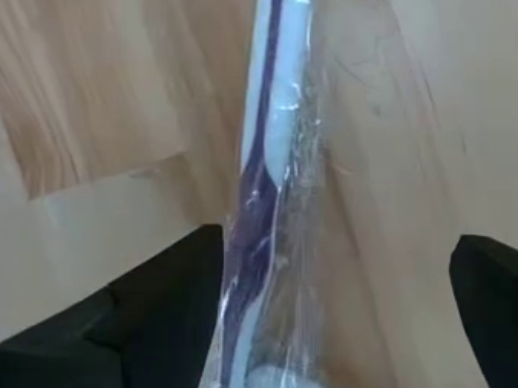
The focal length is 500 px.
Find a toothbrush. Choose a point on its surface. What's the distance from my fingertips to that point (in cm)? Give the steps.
Where the fingertips would meet: at (340, 246), depth ≈ 10.9 cm
Toothbrush: at (282, 22), depth ≈ 12.4 cm
Ahead = object depth - fingertip depth = 12.4 - 10.9 = 1.5 cm
Right of the fingertips ≈ -1.3 cm
Down from the fingertips ≈ -5.3 cm
Total distance = sqrt(ahead^2 + right^2 + down^2) = sqrt(1.5^2 + (-1.3)^2 + (-5.3)^2) = 5.7 cm
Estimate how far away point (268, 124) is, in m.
0.12
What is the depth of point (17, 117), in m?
0.13
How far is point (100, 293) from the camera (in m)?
0.07
